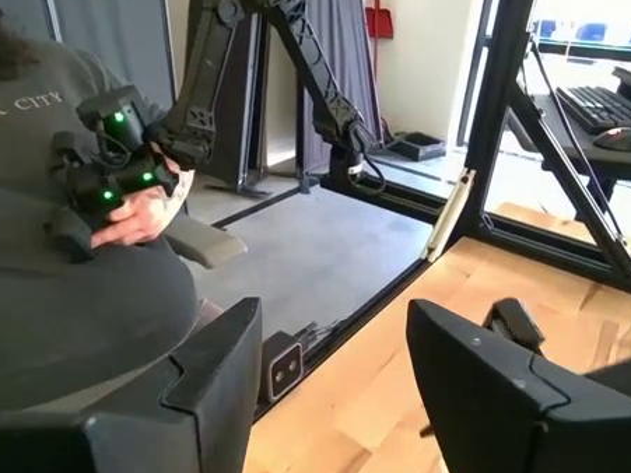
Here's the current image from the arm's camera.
A string stretched from pixel (248, 147) to pixel (343, 45) would measure 0.9 m.
A straight line from pixel (500, 231) to pixel (619, 111) would be 0.7 m long.
From where the picture was taken, pixel (619, 111) is about 1.1 m away.
Measured in 3D, the distance from pixel (344, 170) to pixel (249, 276) is 1.3 m.
Pixel (249, 276) appears at a camera distance of 2.1 m.
From the viewpoint of this photo, pixel (500, 231) is 0.7 m away.
